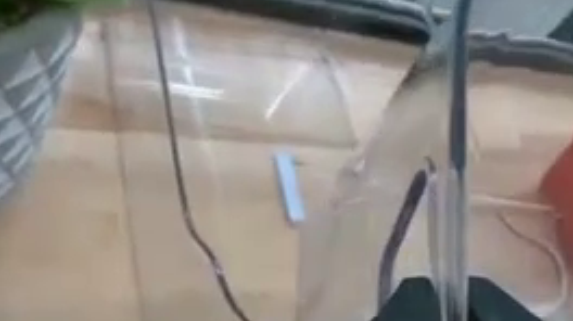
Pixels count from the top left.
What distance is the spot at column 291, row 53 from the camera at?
0.463 m

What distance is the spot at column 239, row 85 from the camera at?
0.428 m

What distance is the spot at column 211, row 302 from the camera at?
0.347 m

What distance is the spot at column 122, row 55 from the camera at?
0.400 m

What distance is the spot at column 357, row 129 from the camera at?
0.455 m

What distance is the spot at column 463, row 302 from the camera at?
0.091 m

